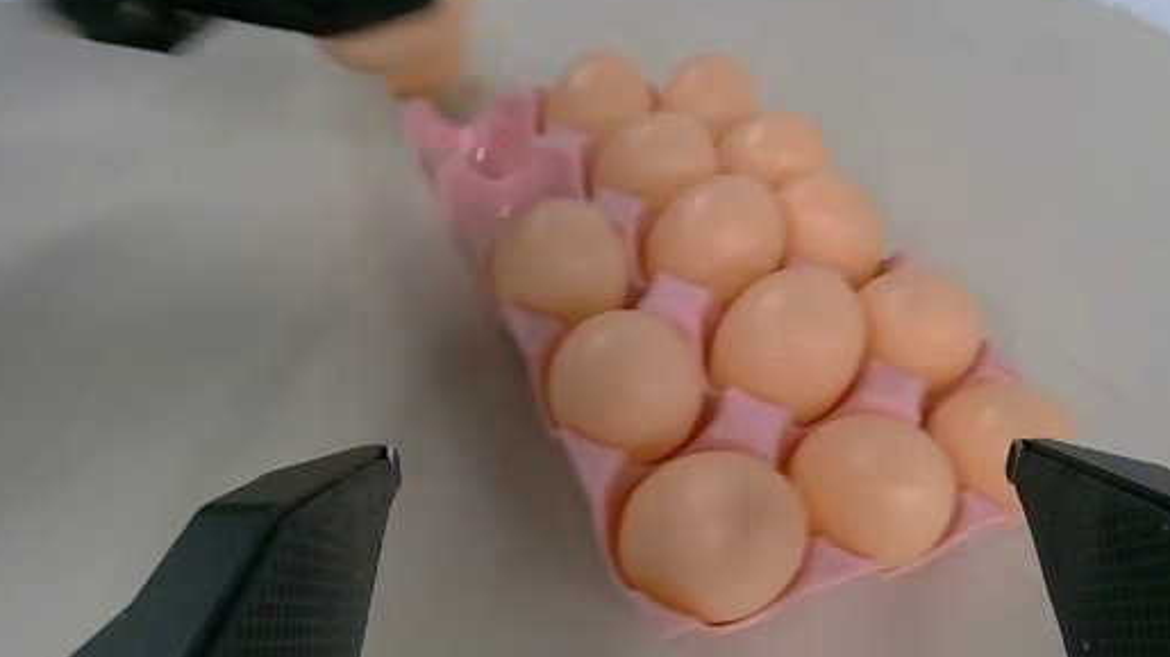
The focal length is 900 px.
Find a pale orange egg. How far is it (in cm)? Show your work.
Position in the image: (714, 526)
Endpoints: (634, 494), (796, 575)
Size in the image = √((796 - 634)² + (575 - 494)²) = 181 px
Real size ≈ 4.1 cm
Distance = focal length · real size / size in the image = 900 · 4.1 / 181 = 20.4 cm
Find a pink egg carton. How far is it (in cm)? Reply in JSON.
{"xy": [491, 164], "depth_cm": 31.7}
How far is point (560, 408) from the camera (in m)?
0.224
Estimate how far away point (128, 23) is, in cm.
23.9
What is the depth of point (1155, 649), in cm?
7.4
